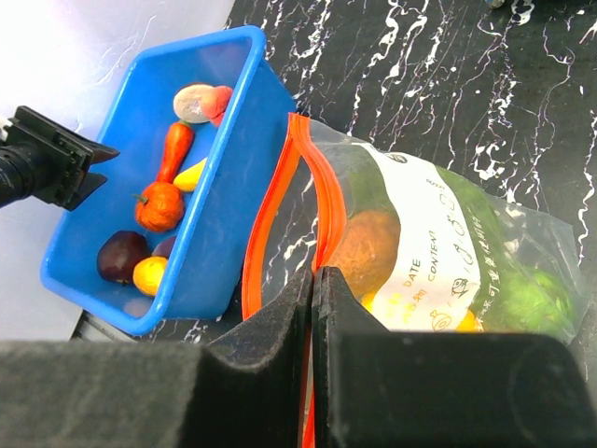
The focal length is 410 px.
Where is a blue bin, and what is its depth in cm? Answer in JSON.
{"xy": [219, 58], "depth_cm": 56.6}
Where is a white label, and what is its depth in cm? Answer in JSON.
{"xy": [425, 296], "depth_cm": 18.2}
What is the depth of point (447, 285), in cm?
18.6
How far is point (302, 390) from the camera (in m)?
0.111
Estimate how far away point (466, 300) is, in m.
0.195
